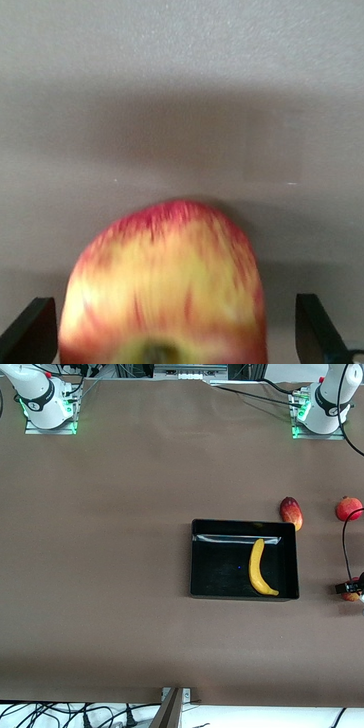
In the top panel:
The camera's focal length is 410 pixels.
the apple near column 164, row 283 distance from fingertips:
2.1 in.
